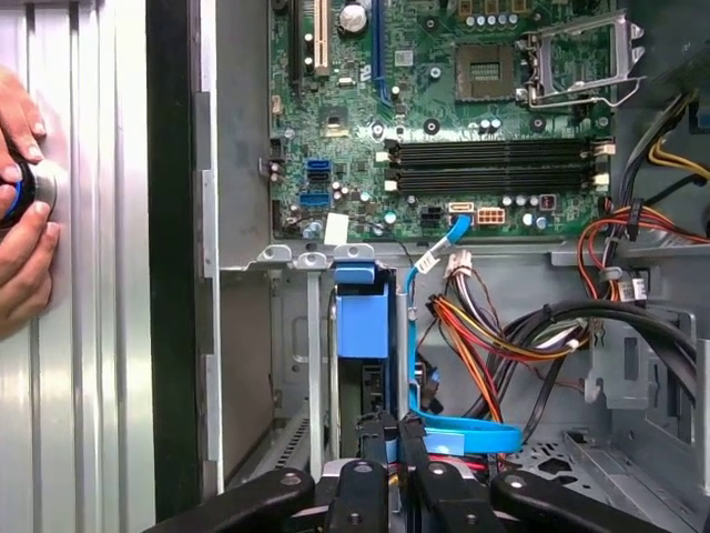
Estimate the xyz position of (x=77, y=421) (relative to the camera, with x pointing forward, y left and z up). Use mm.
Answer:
(370, 237, -127)

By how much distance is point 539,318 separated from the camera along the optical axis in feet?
0.898

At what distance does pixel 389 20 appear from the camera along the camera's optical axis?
0.321m

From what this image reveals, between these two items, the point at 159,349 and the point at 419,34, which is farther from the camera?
the point at 419,34

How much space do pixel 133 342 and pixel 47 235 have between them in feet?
0.374

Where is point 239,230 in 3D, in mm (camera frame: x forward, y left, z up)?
(271, 71, 26)

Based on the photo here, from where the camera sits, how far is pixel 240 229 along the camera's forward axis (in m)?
0.273

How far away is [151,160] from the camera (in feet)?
0.579

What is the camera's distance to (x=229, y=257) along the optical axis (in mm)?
250

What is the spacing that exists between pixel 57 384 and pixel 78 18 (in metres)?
0.310

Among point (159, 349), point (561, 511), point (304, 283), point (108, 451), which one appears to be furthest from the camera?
point (108, 451)

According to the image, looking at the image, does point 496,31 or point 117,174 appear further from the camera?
point 117,174

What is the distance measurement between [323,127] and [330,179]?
41 mm

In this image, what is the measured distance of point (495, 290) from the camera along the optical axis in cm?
32.6

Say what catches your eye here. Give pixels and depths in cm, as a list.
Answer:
- upright blue-railed dark metal disk [363, 321]: 18.5 cm

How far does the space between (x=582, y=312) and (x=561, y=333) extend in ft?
0.165

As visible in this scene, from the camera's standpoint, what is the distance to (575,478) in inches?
10.49

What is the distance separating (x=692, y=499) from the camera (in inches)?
8.96
